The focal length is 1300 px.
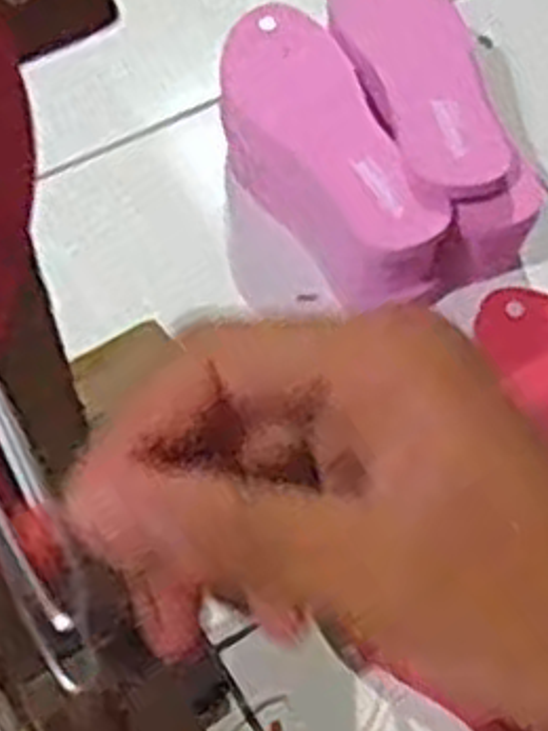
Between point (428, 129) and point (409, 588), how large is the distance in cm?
65.4

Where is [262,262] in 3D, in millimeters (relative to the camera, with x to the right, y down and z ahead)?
(-8, -76, 949)

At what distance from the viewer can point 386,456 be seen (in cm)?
24.7

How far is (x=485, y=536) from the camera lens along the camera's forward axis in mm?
245

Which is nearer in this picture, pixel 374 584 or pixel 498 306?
pixel 374 584

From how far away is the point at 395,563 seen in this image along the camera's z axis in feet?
0.807

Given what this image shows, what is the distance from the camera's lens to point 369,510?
24.6 centimetres

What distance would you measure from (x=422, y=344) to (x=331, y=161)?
640 millimetres

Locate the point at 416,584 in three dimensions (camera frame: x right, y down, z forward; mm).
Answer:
(27, 42, 246)

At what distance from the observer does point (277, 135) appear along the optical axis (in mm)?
888

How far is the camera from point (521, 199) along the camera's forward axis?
855 mm

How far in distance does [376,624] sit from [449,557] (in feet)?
0.062

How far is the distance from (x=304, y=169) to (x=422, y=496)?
0.643 m

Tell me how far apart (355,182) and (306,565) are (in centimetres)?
64.2

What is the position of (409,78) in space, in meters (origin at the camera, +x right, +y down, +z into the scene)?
(0.094, -0.197, 0.887)

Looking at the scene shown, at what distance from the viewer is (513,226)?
0.856m

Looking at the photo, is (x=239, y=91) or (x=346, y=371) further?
(x=239, y=91)

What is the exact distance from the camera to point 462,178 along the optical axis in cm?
85.0

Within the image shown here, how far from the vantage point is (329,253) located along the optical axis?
88.1cm

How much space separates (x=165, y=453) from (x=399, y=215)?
627 mm
